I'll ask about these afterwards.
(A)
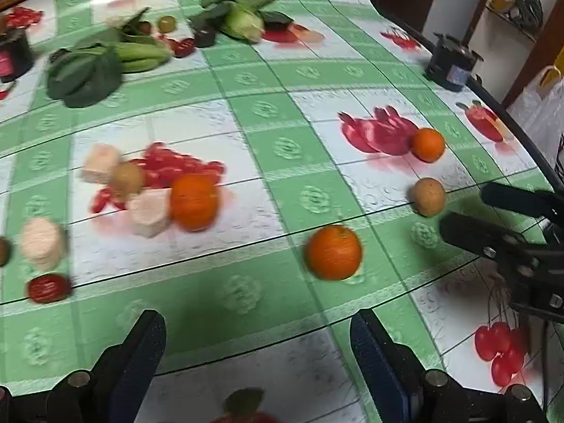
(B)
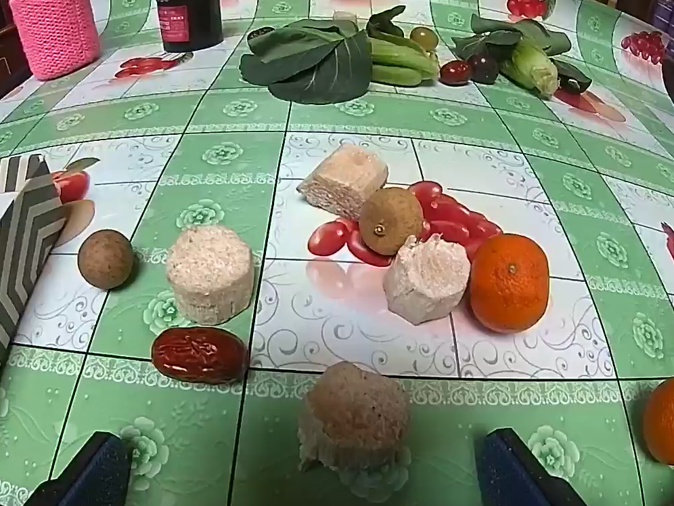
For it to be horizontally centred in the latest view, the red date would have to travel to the right.
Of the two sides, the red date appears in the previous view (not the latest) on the left.
